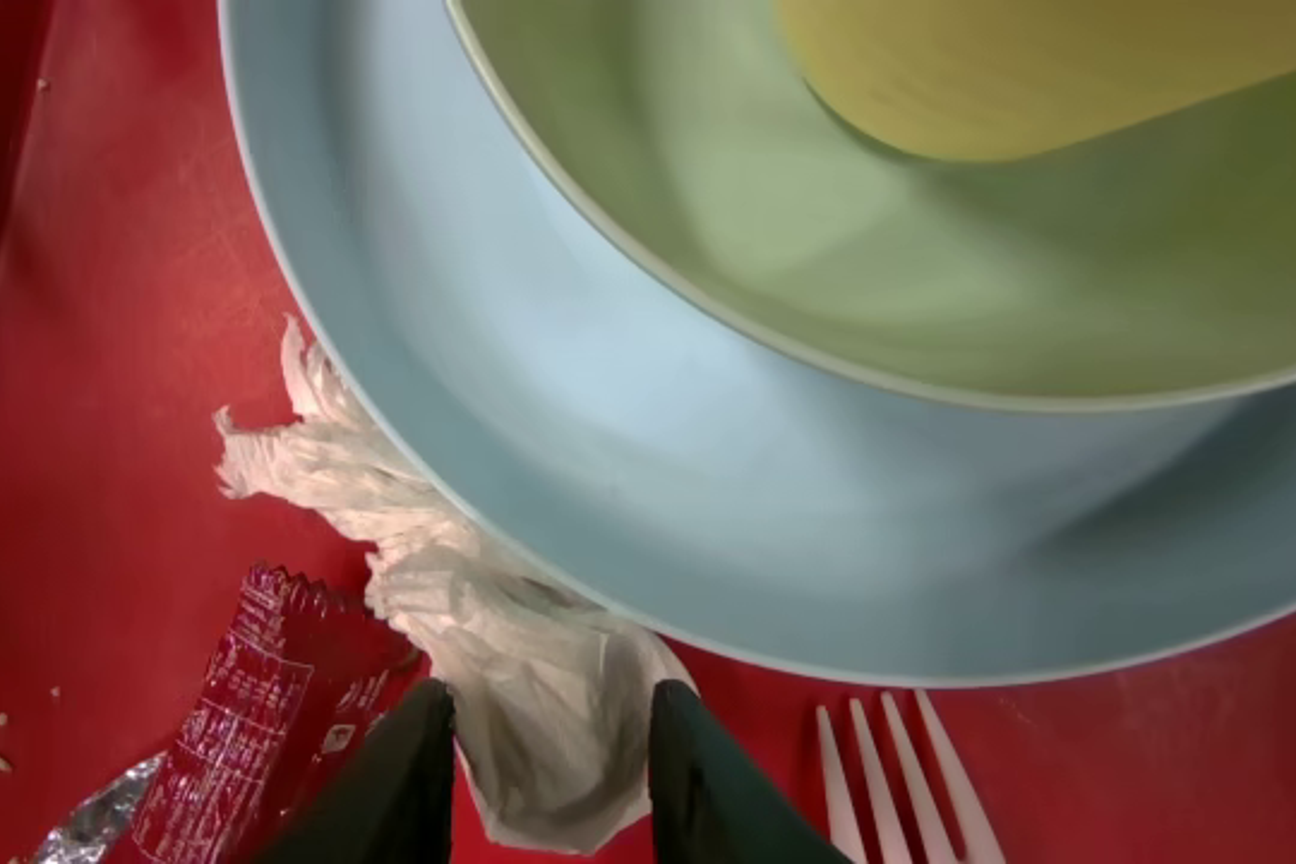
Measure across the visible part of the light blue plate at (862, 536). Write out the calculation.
Real size ≈ 13.8 cm
Edge pixels: (256, 189), (1258, 623)
Size in pixels = √((1258 − 256)² + (623 − 189)²) = 1092 px
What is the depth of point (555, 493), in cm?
11.2
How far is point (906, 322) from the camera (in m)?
0.104
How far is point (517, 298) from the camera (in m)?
0.117
